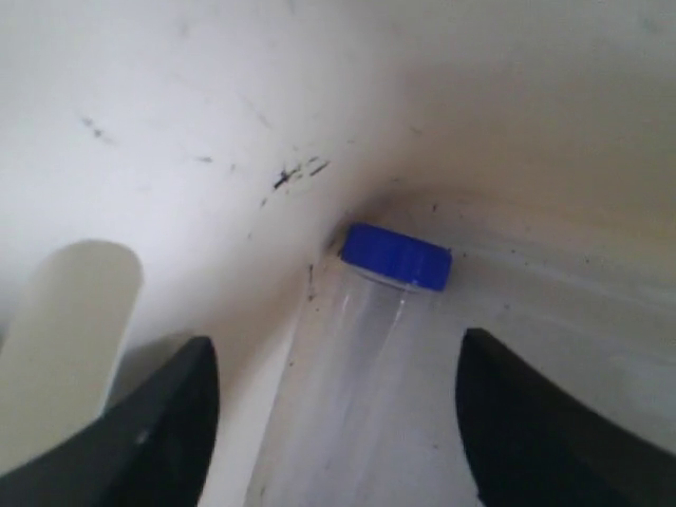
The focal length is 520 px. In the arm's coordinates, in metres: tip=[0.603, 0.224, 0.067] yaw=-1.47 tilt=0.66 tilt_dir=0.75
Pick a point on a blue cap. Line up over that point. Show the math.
Blue cap: pixel (391, 254)
Spot straight below the gripper: (403, 353)
Offset right in the picture ≈ 0.004 m
Offset up in the picture ≈ 0.030 m
Picture right, in the arm's axes = (cos(yaw), sin(yaw)) = (cos(-1.47), sin(-1.47)) = (0.101, -0.995)
Picture up, in the arm's axes = (-sin(yaw), cos(yaw)) = (0.995, 0.101)
Move = offset right × picture right + offset up × picture up = 0.004 × (0.101, -0.995) + 0.030 × (0.995, 0.101) = (0.030, -0.001) m
New position = tip + move = (0.603, 0.224) + (0.030, -0.001) = (0.633, 0.223) m
Distance to move = √(0.030² + (-0.001)²) = 0.030 m
Lined up already (within 0.02 m)? 0.030 ≥ 0.02, so no
